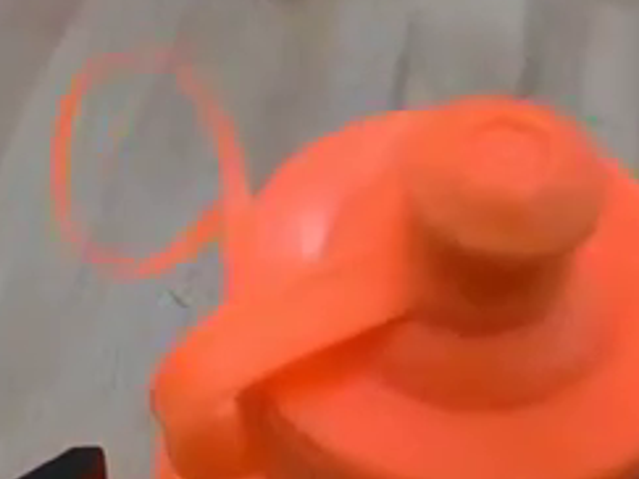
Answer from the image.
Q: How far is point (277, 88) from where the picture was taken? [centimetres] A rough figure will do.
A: 35 cm
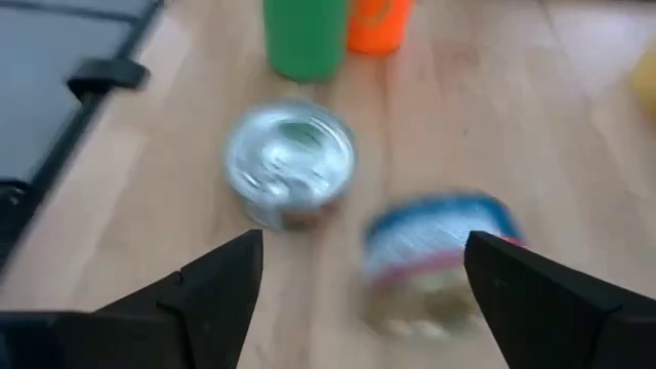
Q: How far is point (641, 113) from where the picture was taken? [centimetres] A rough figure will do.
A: 30 cm
